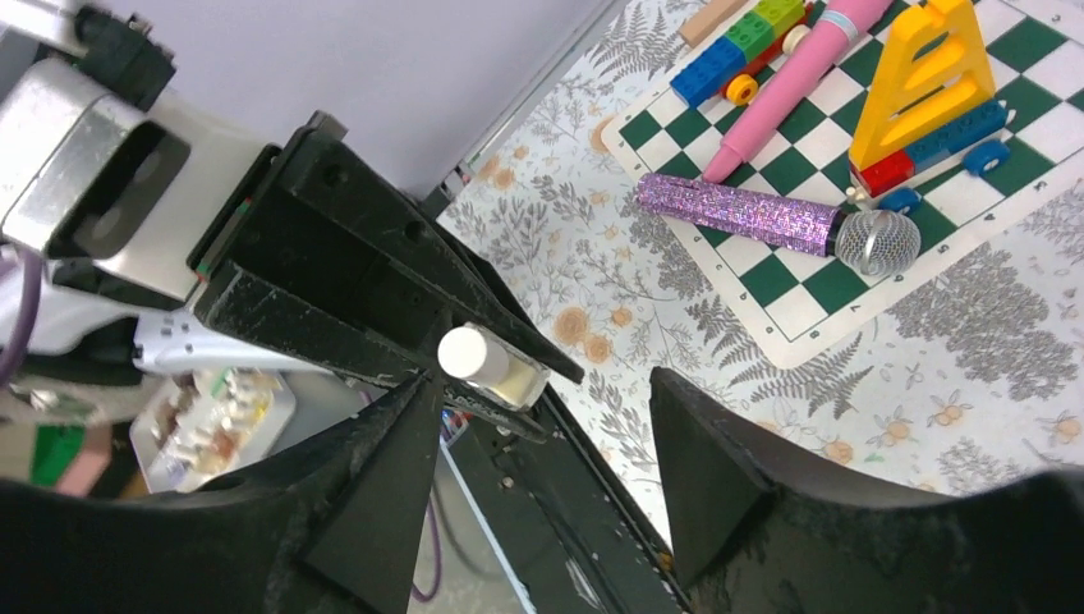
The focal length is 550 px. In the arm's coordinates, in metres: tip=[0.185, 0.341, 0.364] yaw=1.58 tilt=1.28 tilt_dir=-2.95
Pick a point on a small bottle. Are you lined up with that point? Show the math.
Small bottle: pixel (480, 358)
Where the gripper would land, going straight down: (784, 467)
Offset right in the image ≈ -0.025 m
Offset up in the image ≈ 0.010 m
Image right, in the arm's axes = (cos(yaw), sin(yaw)) = (cos(1.58), sin(1.58)) = (-0.009, 1.000)
Image up, in the arm's axes = (-sin(yaw), cos(yaw)) = (-1.000, -0.009)
Move = offset right × image right + offset up × image up = -0.025 × (-0.009, 1.000) + 0.010 × (-1.000, -0.009) = (-0.010, -0.025) m
Target = tip + move = (0.185, 0.341) + (-0.010, -0.025) = (0.175, 0.316) m
Length of the move = √((-0.010)² + (-0.025)²) = 0.027 m
Lined up (within 0.02 m)? 0.027 ≥ 0.02, so no
